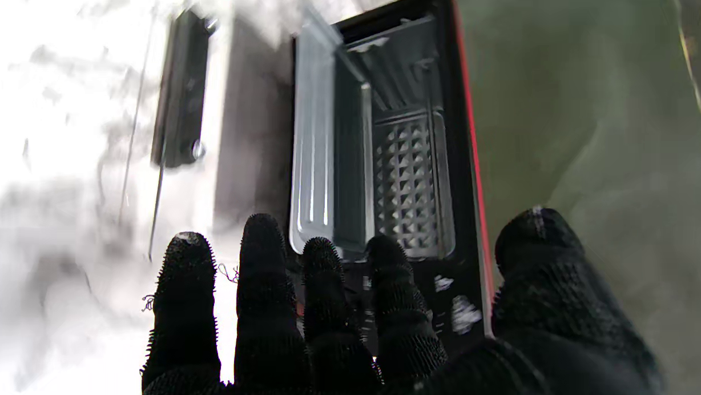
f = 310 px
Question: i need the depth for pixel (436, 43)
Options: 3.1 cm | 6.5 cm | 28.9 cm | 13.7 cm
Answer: 28.9 cm

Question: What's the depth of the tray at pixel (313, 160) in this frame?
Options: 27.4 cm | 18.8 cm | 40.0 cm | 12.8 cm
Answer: 27.4 cm

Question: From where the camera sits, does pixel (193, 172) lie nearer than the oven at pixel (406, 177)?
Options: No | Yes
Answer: Yes

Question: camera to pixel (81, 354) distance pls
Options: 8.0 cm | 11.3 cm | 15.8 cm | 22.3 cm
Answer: 15.8 cm

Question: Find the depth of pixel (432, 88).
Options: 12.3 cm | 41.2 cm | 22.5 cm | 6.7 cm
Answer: 41.2 cm

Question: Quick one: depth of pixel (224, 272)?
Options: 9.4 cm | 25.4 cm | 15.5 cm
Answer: 25.4 cm

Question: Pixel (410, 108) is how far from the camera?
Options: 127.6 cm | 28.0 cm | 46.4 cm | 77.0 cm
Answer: 46.4 cm

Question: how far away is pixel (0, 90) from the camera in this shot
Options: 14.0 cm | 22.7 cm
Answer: 14.0 cm

